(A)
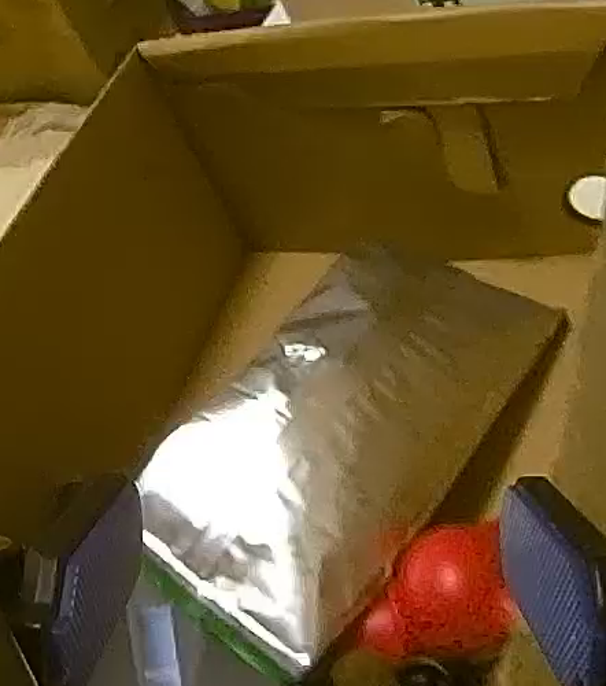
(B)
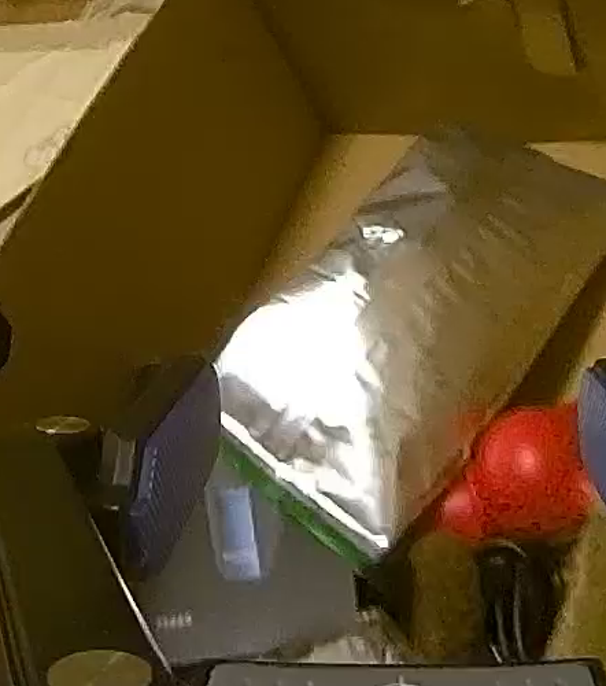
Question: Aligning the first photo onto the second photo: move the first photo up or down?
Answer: up

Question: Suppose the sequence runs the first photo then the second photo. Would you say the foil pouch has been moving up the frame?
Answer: yes

